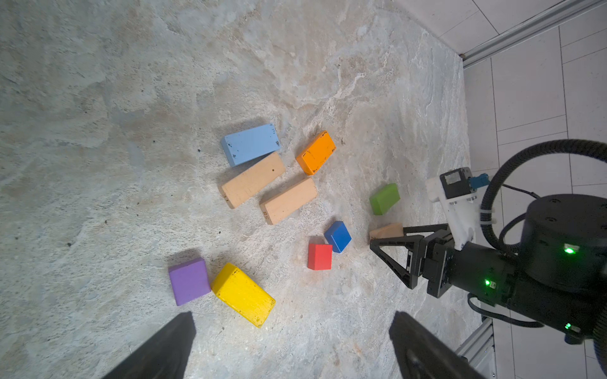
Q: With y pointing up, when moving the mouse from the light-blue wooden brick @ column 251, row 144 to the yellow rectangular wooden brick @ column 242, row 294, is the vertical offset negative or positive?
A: negative
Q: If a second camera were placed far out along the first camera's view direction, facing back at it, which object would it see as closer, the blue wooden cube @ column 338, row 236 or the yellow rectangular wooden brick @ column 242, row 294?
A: the blue wooden cube
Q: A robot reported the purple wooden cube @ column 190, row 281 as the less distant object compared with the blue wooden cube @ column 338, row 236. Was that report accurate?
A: yes
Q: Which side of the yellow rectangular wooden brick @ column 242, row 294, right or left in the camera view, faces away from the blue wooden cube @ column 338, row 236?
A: left
